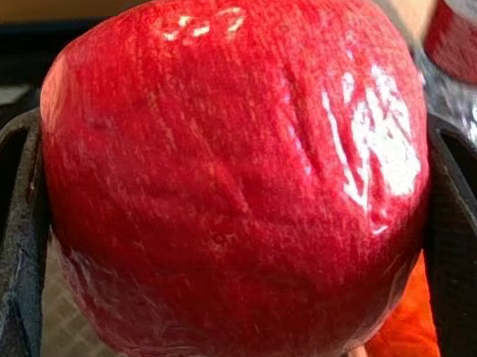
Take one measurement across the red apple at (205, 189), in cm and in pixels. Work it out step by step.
Actual size ≈ 5.9 cm
Edge pixels: (51, 211), (430, 158)
Size in pixels = sqrt((430 - 51)^2 + (211 - 158)^2) = 383 px
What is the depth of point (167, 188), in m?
0.085
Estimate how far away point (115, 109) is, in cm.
8.9
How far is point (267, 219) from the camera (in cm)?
8.2
